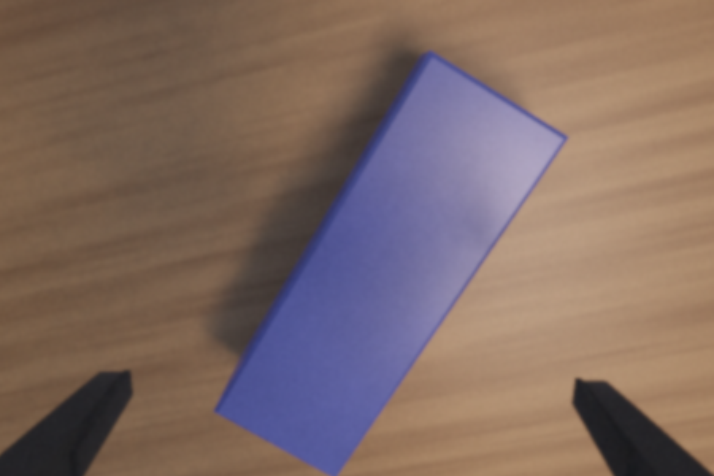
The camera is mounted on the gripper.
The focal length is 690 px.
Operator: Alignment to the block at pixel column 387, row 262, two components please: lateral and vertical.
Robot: Right 1.0 centimetres, then up 0.8 centimetres
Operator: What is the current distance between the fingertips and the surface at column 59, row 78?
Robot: Approx. 15.5 centimetres
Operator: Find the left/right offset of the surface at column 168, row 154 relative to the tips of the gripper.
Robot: Left 6.3 centimetres
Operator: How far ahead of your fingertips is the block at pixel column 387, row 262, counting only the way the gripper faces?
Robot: Approx. 5.8 centimetres
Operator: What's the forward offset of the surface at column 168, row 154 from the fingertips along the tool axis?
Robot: Approx. 10.4 centimetres
